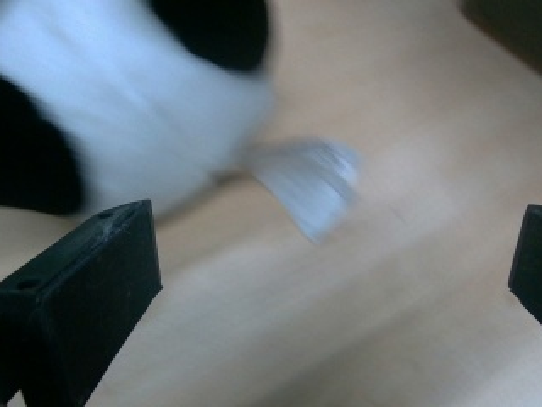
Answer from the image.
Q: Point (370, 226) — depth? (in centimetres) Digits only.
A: 19.1
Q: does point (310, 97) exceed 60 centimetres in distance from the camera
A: nope
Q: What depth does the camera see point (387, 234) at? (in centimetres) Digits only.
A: 18.7
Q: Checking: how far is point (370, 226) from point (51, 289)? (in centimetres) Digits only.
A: 15.7
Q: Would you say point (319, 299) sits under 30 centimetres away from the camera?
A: yep
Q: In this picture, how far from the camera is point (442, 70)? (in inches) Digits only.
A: 9.7
